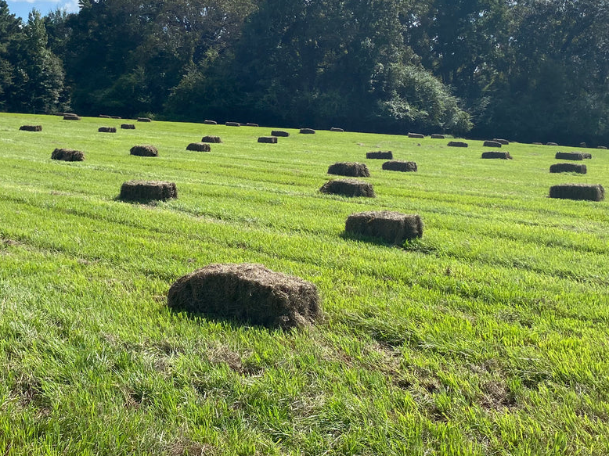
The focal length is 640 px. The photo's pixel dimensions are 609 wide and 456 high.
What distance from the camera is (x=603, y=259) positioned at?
909 centimetres

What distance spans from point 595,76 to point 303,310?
71.0m

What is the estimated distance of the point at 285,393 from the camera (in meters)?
4.56

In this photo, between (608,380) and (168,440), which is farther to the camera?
(608,380)

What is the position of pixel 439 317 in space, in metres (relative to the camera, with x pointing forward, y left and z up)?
(6.16, -1.27, -0.84)

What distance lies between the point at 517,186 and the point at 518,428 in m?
17.2

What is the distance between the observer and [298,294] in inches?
235

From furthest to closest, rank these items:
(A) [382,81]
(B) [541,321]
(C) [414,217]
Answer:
(A) [382,81]
(C) [414,217]
(B) [541,321]

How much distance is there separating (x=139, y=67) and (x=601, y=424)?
7474 centimetres

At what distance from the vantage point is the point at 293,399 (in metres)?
4.51

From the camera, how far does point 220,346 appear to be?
17.5 feet

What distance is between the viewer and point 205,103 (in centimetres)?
6761

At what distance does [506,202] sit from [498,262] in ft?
23.6

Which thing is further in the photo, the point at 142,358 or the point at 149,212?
the point at 149,212

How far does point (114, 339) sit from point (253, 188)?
1106 centimetres

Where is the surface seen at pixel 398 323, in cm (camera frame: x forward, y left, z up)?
(596, -86, -87)

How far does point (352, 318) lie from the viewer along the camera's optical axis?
20.1 feet

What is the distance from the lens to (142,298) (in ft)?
21.4

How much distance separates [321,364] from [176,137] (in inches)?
1362

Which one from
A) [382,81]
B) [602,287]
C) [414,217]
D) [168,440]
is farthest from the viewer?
[382,81]

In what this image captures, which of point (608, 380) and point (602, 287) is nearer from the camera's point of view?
point (608, 380)

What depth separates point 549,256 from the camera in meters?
9.11

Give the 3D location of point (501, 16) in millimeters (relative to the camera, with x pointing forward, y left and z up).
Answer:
(76613, -23583, 25437)
